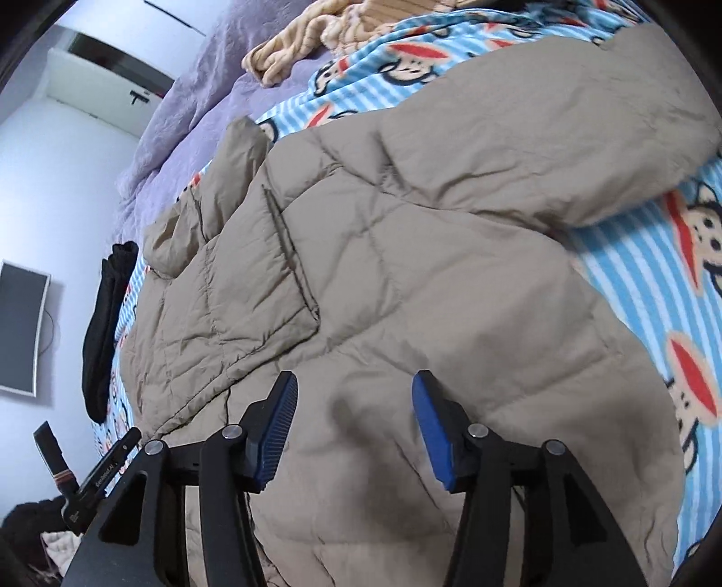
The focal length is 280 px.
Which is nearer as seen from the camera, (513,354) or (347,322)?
(513,354)

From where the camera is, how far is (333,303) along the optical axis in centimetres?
15.9

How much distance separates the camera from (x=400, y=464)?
0.113 m

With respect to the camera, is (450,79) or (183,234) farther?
(183,234)

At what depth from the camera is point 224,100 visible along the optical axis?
47.2cm

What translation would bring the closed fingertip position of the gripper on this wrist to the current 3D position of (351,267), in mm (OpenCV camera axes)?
(-2, -59, 29)

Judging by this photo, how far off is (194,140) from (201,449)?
2.197 ft

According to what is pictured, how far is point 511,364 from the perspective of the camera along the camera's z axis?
98 mm

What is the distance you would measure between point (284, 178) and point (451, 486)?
0.232 m

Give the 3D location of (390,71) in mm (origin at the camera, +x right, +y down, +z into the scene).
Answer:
(37, -241, 205)

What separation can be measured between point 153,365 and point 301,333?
219mm

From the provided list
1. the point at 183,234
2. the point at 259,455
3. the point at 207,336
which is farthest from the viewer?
the point at 183,234

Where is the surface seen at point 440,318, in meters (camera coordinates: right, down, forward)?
(0.037, 0.004, 0.116)

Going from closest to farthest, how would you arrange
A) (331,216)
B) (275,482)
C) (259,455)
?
(259,455) → (275,482) → (331,216)

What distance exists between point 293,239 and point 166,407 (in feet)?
0.724

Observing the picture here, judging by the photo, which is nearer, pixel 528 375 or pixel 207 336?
pixel 528 375

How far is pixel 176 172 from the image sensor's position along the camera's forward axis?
19.11 inches

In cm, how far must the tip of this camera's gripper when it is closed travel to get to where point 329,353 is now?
2.8

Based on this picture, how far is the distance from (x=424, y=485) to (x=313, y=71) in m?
0.471

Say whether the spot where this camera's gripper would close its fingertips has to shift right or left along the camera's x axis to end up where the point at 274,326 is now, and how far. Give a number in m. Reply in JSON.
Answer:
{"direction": "left", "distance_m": 0.055}

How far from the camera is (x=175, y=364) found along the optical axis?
228mm

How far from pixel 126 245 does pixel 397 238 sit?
75.2 centimetres

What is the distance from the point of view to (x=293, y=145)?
217 millimetres

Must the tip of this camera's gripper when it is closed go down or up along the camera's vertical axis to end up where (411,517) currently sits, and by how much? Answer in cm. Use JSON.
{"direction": "down", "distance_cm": 6.2}

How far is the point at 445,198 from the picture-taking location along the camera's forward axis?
132 millimetres

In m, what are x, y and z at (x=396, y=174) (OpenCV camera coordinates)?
(0.028, -0.085, 0.161)

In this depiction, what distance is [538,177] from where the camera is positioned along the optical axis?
4.03 inches
